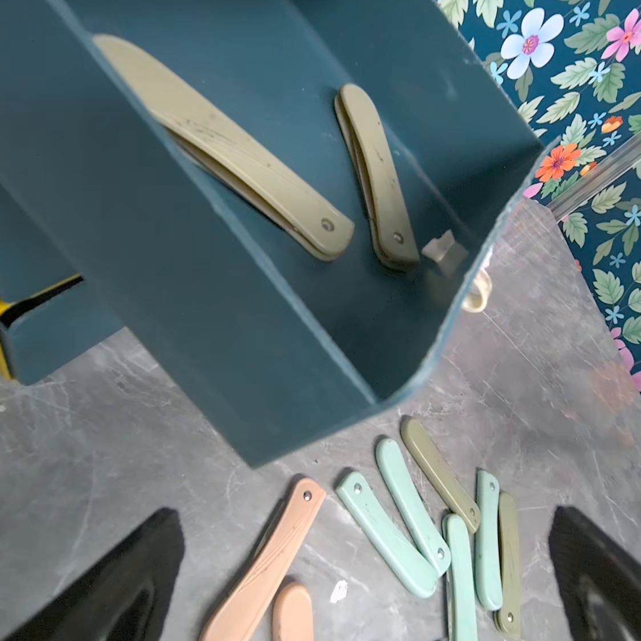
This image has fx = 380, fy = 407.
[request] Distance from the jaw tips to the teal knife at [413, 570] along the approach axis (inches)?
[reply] Close to 4.0 in.
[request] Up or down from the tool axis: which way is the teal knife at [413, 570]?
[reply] Move the gripper down.
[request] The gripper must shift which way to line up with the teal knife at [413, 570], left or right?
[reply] I'm going with right.
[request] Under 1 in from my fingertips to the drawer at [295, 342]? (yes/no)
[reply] no
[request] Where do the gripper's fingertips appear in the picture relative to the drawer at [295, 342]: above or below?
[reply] In the picture, the gripper's fingertips are below the drawer at [295, 342].
